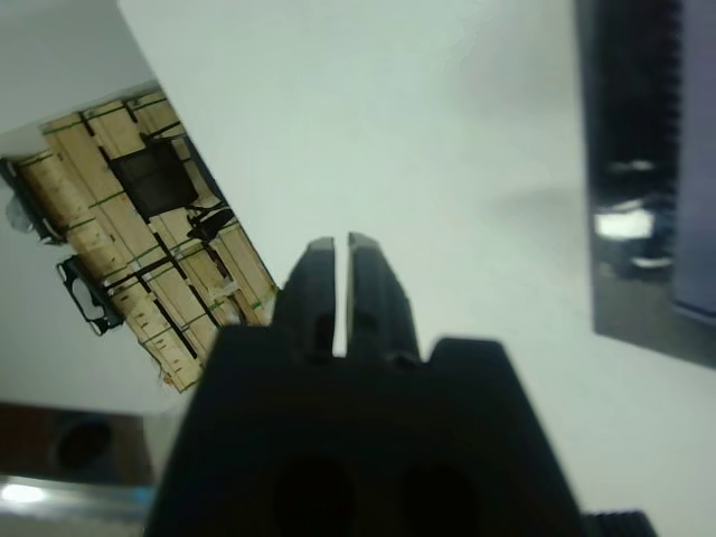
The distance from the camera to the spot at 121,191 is 2196 millimetres.
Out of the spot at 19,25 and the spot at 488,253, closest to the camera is the spot at 488,253.
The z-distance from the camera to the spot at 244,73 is 226 millimetres.
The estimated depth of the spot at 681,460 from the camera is 110 millimetres.
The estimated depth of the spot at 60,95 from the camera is 1953 millimetres.
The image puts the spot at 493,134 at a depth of 106 millimetres.
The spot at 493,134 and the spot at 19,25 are 2859 millimetres apart.
